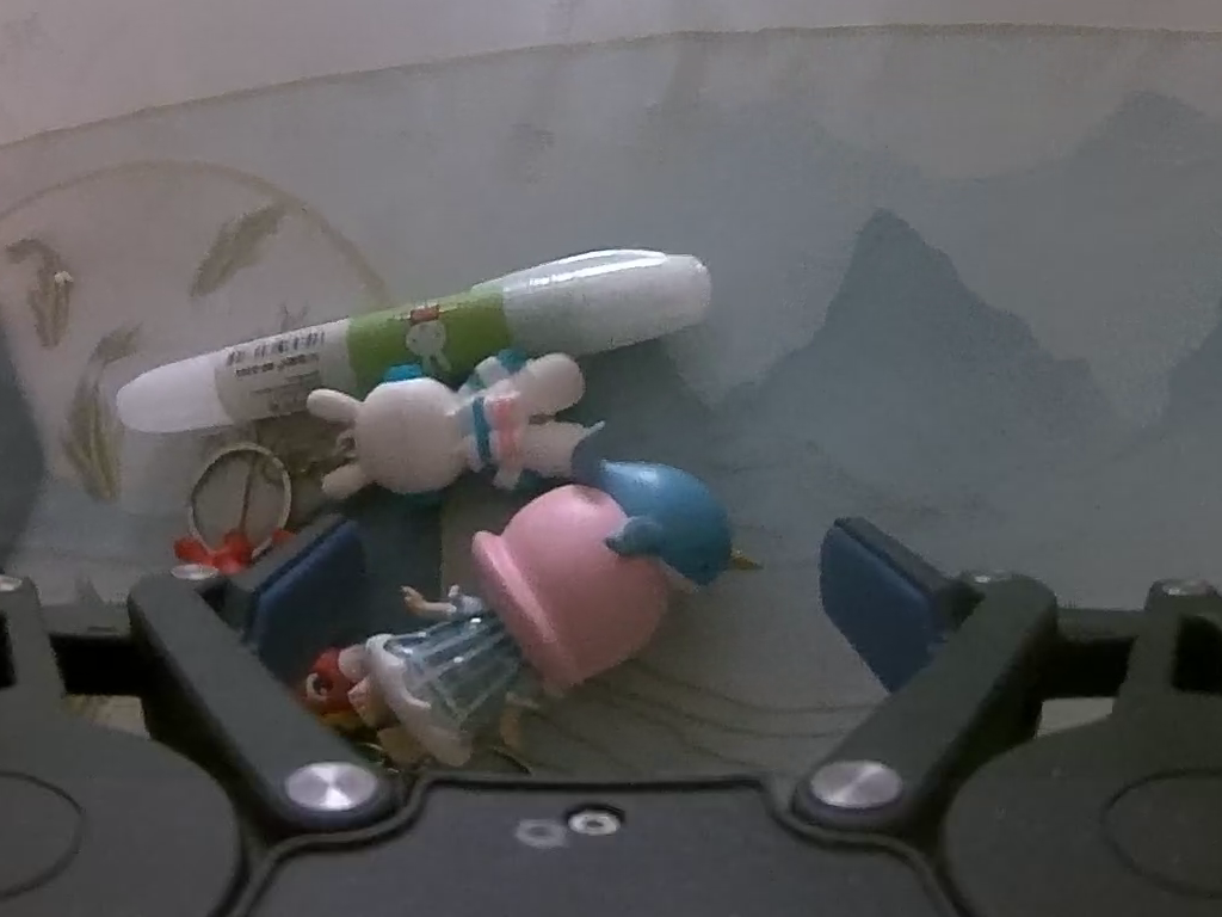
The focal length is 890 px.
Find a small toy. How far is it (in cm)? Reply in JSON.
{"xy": [579, 578], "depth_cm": 14.7}
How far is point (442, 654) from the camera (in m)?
0.152
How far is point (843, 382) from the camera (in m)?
0.190
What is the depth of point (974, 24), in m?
0.233
